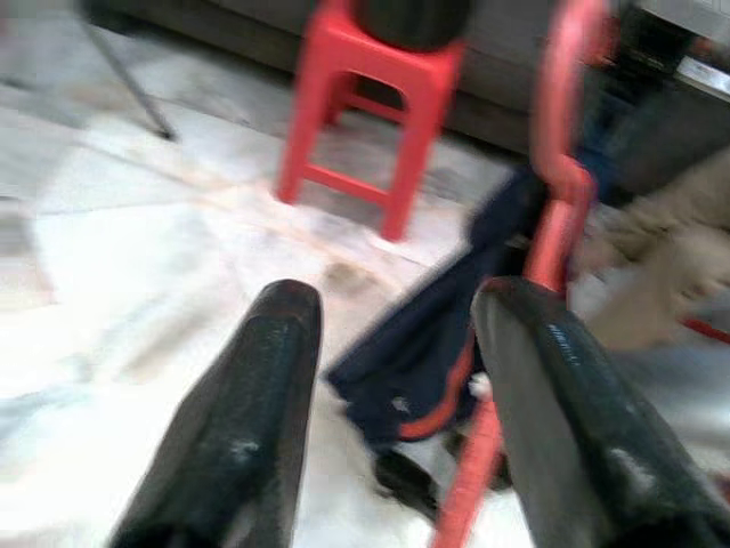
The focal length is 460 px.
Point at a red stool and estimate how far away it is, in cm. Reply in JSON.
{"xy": [340, 54], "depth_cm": 86.7}
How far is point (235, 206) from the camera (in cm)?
107.4
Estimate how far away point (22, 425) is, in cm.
75.6
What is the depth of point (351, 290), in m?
1.02
